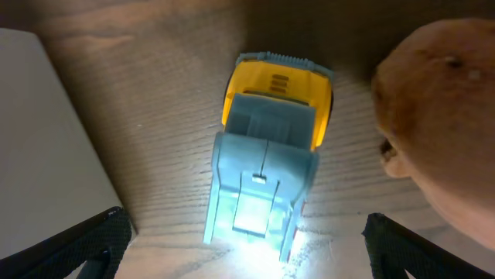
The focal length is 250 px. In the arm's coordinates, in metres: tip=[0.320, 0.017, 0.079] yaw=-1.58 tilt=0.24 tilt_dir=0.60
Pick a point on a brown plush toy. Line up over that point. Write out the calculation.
Brown plush toy: at (434, 80)
Going straight down, the gripper lands at: (253, 197)
Error right in the picture ≈ 0.075 m
Error up in the picture ≈ 0.055 m
Picture right, in the arm's axes = (cos(yaw), sin(yaw)) = (cos(-1.58), sin(-1.58)) = (-0.009, -1.000)
Picture up, in the arm's axes = (-sin(yaw), cos(yaw)) = (1.000, -0.009)
Move = error right * picture right + error up * picture up = 0.075 * (-0.009, -1.000) + 0.055 * (1.000, -0.009) = (0.054, -0.075) m
Target = tip + move = (0.320, 0.017) + (0.054, -0.075) = (0.374, -0.058) m
Distance to move = sqrt(0.054^2 + (-0.075)^2) = 0.092 m
Lined up already (within 0.02 m)? 0.092 >= 0.02, so no
